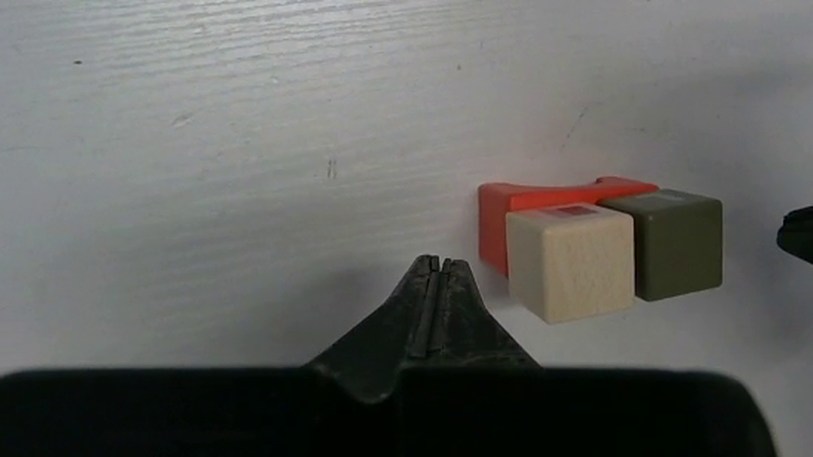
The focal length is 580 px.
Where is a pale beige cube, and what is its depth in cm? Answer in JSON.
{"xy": [568, 251], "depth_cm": 16.6}
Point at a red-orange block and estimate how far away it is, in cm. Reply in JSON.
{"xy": [499, 199], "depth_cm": 20.0}
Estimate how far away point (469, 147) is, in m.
0.21
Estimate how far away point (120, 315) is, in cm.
18.7
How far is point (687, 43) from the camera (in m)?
0.24
